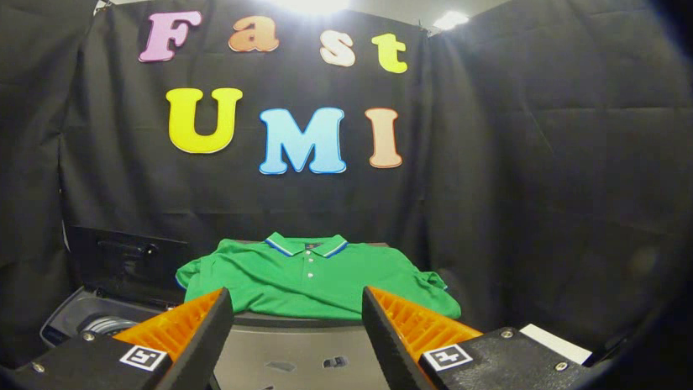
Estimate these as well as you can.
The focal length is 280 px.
Looking at this photo, what's the depth of the green polo shirt seen at <308, 276>? Roughly is fine. Roughly 423 millimeters.
Check: the grey metal cabinet seen at <298, 376> nearer than 200 millimeters to camera? (Y/N) N.
Please tell me the depth of pixel <128, 81> as seen from the camera. Roughly is fine. Roughly 755 millimeters.
Camera-to-pixel <249, 65> range? Roughly is fine. Roughly 979 millimeters.
Which object, pixel <339, 306> or pixel <339, 167>, has more distance to the camera? Pixel <339, 167>.
Estimate how far from the lens pixel <194, 229> is. Roughly is fine. Roughly 974 millimeters.
Next, the distance between the green polo shirt seen at <308, 276> and the grey metal cabinet seen at <298, 376>. Roughly is fine. Roughly 209 millimeters.
